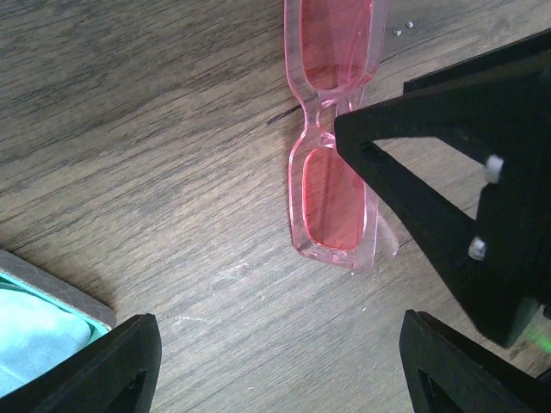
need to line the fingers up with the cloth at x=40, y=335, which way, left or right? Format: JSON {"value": "left"}
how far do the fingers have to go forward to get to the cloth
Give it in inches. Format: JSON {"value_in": 1.7}
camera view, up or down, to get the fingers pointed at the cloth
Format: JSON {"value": "down"}
